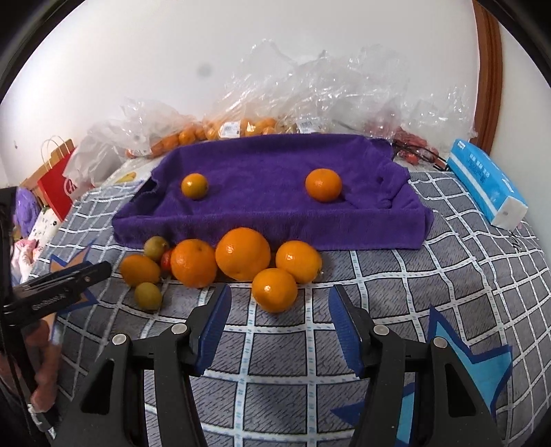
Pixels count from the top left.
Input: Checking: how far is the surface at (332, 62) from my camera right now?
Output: 258 mm
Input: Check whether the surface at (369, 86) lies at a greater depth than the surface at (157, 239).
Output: yes
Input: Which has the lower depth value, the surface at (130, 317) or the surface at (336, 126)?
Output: the surface at (130, 317)
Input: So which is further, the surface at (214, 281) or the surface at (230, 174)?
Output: the surface at (230, 174)
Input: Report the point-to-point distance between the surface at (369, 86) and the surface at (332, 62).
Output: 74 mm
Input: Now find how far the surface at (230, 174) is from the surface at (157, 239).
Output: 152 mm
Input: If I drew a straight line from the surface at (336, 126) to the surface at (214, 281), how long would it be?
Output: 331 mm
